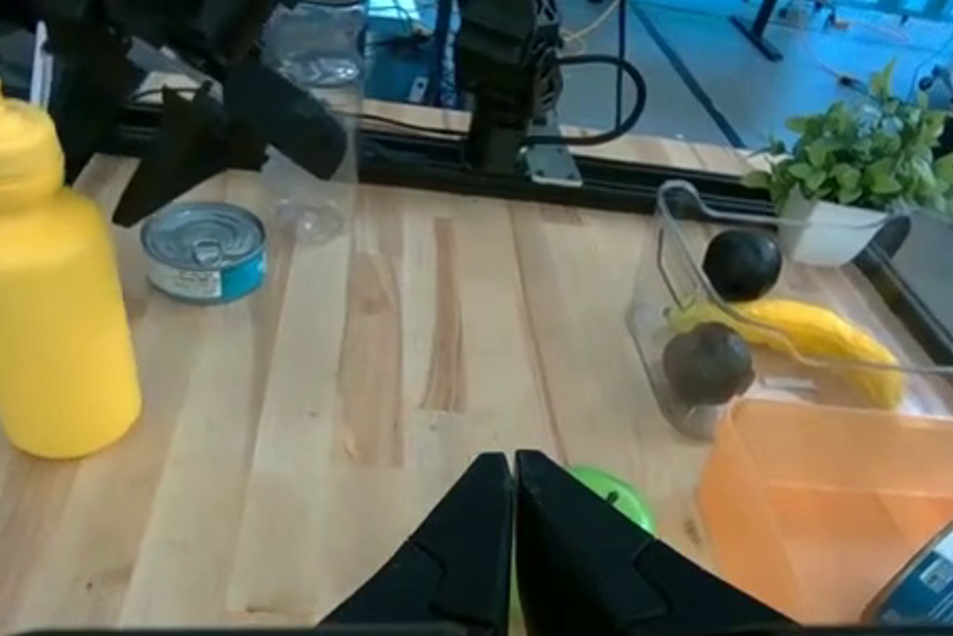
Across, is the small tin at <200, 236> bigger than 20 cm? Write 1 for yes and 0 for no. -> 0
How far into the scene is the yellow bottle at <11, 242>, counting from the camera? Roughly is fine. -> approximately 29 cm
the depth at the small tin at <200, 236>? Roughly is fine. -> approximately 49 cm
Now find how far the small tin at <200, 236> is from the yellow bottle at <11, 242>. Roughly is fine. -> approximately 20 cm
